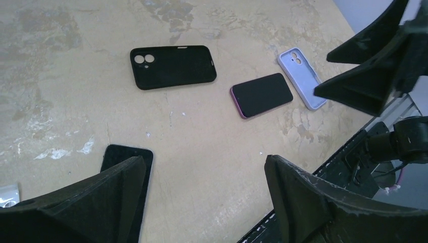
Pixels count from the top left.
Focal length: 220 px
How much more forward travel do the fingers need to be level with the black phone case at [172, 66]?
Close to 26.2 centimetres.
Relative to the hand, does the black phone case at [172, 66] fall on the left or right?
I'm going with left.
